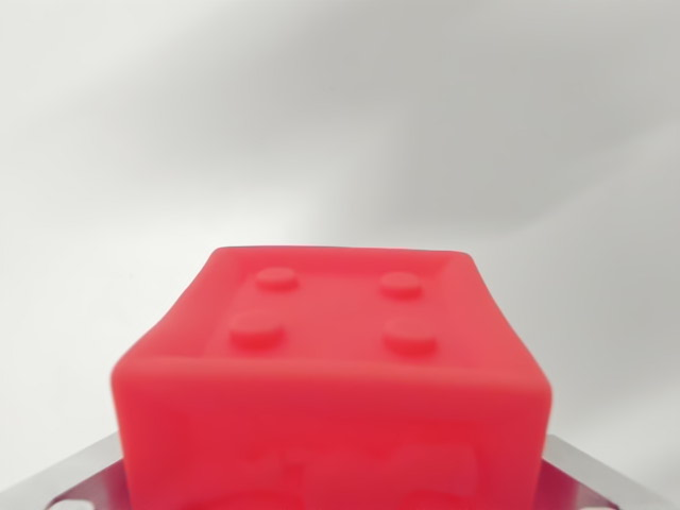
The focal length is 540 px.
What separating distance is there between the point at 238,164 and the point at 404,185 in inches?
2.45

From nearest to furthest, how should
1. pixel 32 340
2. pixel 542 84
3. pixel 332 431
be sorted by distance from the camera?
pixel 332 431 < pixel 542 84 < pixel 32 340

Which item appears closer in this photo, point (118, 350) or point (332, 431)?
point (332, 431)

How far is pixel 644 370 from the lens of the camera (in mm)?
221

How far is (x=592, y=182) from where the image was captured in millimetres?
199

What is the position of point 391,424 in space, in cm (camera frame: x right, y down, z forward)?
(0.6, 2.2, 6.9)

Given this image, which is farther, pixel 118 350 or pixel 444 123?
pixel 118 350

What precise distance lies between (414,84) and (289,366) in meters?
0.147

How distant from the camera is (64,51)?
0.621 feet

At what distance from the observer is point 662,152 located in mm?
196

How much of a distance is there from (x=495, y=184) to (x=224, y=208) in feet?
0.336

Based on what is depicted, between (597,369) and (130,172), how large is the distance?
0.200m

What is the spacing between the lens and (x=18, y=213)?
20.6 cm

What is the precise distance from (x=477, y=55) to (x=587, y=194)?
0.215 feet

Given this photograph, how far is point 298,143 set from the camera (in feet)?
0.648

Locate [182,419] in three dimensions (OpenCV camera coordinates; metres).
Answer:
(-0.021, 0.021, 0.069)

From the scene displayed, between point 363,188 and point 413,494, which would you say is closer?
point 413,494

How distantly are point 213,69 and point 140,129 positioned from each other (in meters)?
0.035

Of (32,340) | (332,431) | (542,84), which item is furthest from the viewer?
(32,340)

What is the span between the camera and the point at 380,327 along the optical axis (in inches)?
3.14

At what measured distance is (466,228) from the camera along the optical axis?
0.206 metres

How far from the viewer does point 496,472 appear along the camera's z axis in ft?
0.242

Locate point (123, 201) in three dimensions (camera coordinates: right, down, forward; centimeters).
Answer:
(-8.5, -2.1, 20.5)
